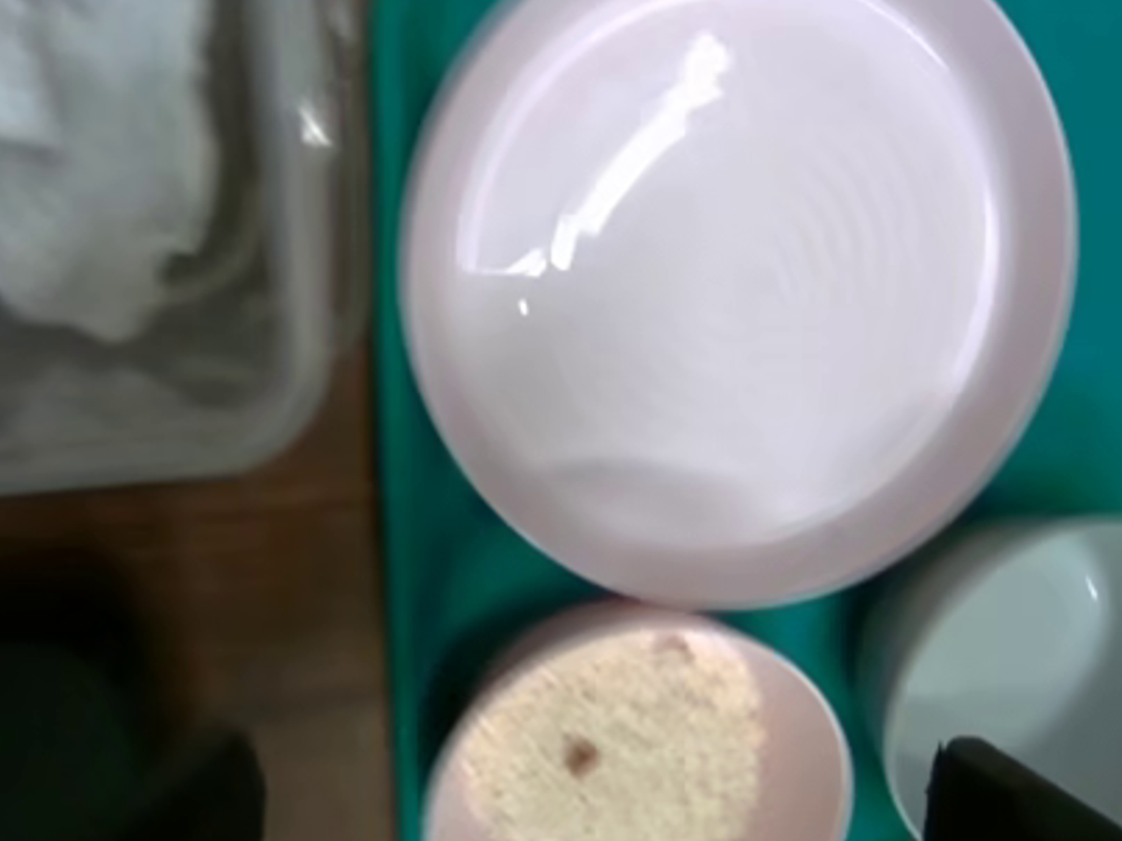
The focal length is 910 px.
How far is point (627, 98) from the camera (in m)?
0.237
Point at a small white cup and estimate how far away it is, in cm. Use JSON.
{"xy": [1056, 639], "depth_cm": 31.5}
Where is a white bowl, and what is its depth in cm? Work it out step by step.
Pixel: (741, 213)
Edges: (402, 277), (1073, 277)
Apparent size = 1073 - 402 = 671 px
Physical size ~ 18.8 cm
Depth = focal length * physical size / apparent size = 910 * 18.8 / 671 = 25.5 cm
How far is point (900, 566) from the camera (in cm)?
29.5
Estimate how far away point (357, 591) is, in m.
0.267
